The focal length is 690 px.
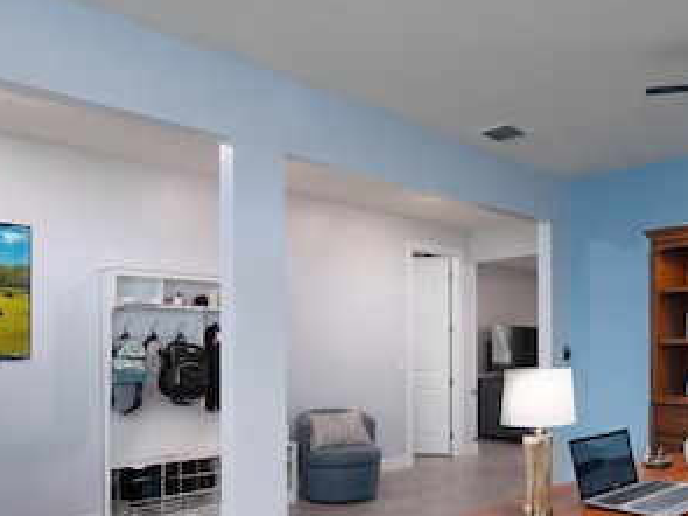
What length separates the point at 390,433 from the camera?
6824 millimetres

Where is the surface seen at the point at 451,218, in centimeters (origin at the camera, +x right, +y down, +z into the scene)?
(114, -39, 723)

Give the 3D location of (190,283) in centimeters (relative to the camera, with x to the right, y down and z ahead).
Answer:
(-113, 22, 542)

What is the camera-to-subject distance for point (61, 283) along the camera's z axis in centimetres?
486

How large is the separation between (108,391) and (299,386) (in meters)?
2.04

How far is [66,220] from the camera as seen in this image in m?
4.92

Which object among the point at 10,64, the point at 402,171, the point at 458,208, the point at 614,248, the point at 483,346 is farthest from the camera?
the point at 483,346

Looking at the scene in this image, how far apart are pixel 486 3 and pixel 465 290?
5.31 m

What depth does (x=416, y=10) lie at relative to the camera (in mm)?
3004

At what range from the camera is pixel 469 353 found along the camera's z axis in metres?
8.00

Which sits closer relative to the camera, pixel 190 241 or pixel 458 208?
pixel 190 241

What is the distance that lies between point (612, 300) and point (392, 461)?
285 cm

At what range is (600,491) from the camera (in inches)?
85.4

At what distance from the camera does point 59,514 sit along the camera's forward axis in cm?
465

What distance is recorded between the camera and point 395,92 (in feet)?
12.8

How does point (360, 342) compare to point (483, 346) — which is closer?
point (360, 342)

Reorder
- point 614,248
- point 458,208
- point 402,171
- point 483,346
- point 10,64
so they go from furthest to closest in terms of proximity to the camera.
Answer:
point 483,346
point 458,208
point 614,248
point 402,171
point 10,64

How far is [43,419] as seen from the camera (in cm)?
468

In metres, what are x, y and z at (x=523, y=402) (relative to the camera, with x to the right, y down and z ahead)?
(0.54, 0.43, 1.98)

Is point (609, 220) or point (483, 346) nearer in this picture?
point (609, 220)

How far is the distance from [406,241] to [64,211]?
11.1ft

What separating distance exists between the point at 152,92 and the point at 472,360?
18.6ft

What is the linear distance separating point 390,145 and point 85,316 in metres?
2.40
